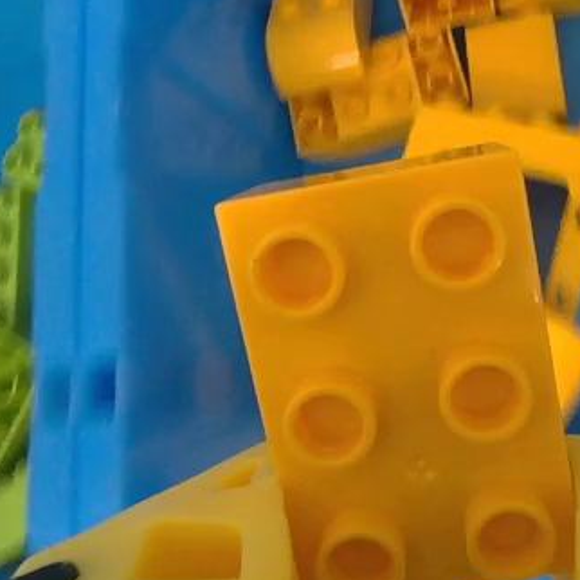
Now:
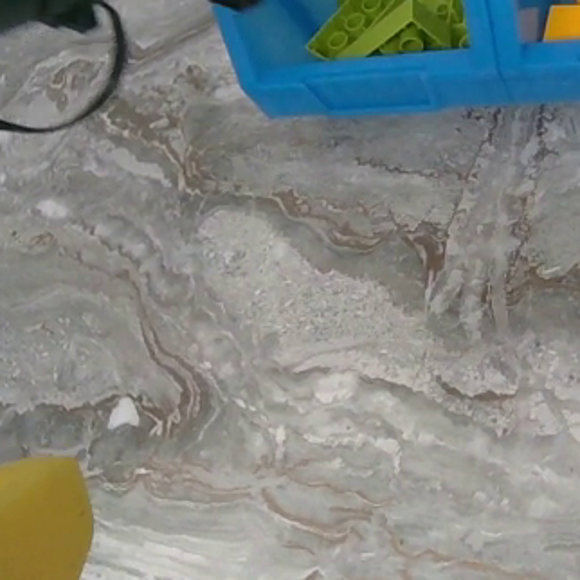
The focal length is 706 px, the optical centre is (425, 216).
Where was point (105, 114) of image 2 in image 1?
out of view
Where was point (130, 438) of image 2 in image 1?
out of view
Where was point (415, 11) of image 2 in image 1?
hidden
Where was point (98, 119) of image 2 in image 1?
out of view
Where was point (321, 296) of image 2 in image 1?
out of view
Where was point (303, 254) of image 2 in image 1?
out of view
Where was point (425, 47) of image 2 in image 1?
hidden
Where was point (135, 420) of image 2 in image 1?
out of view
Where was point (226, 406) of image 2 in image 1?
out of view
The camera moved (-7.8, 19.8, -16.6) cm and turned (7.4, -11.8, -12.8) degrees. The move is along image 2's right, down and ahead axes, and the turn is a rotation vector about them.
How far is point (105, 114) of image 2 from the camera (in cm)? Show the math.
Match in image 1: out of view, so can't triangulate
Depth ≈ 52.3 cm
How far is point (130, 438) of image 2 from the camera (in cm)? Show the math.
Match in image 1: out of view, so can't triangulate
Depth ≈ 39.0 cm
